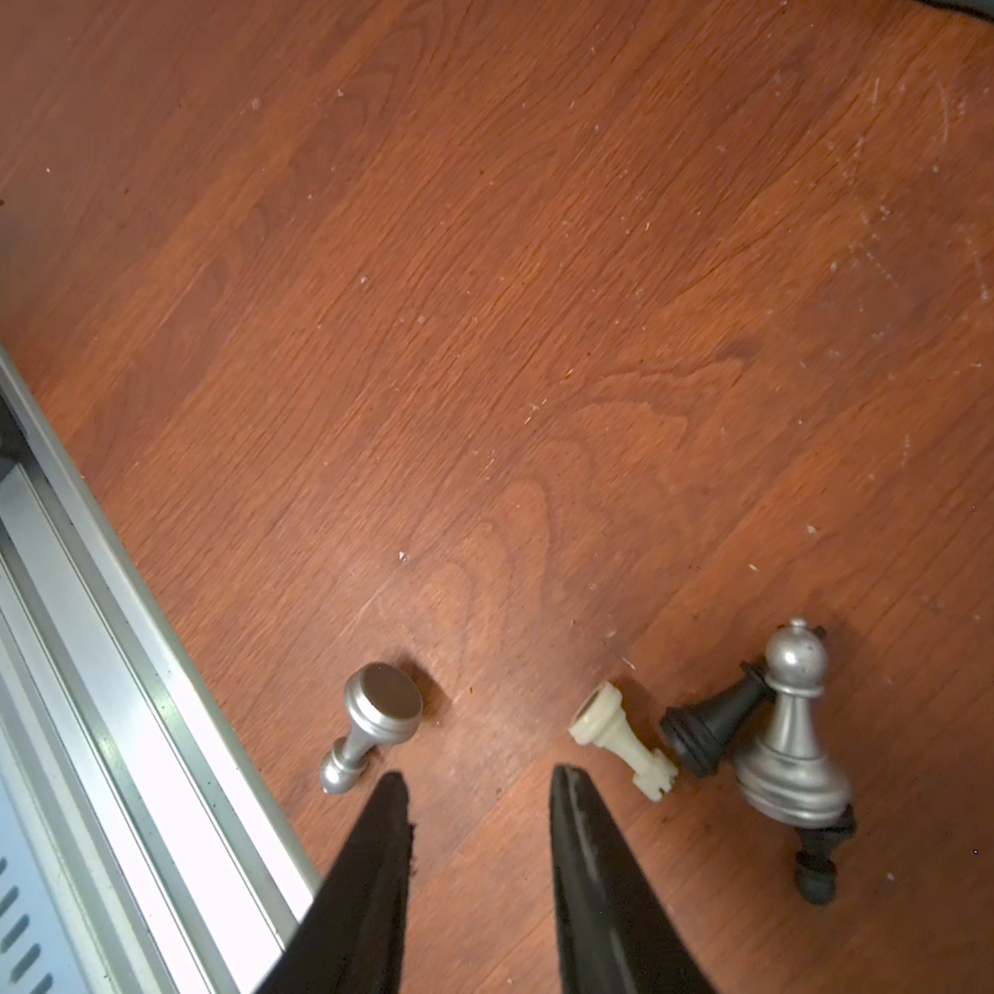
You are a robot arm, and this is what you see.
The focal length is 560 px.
Distance from the claw tips to the silver pawn located at (369, 723) is estimated at 0.08 metres.
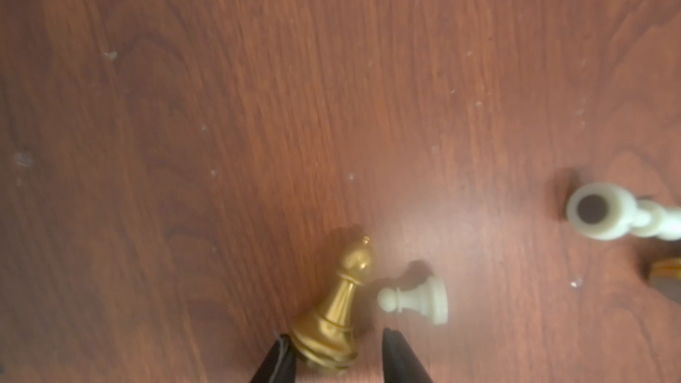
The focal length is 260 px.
Distance from the claw tips to the gold bishop located at (338, 307) is estimated at 0.01 metres.
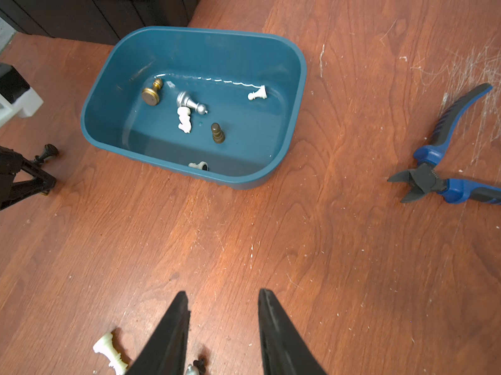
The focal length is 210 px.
Distance from the claw tips to the teal storage box located at (302, 74) is estimated at 0.20 metres.
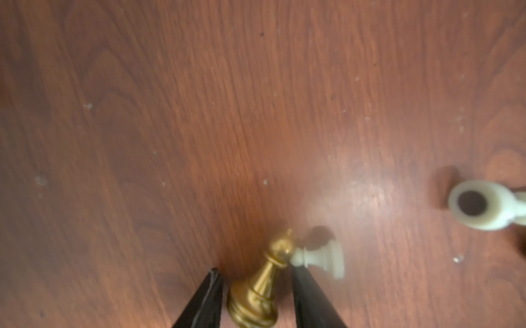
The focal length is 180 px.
Distance from the claw tips to the pawn is estimated at 0.03 metres.
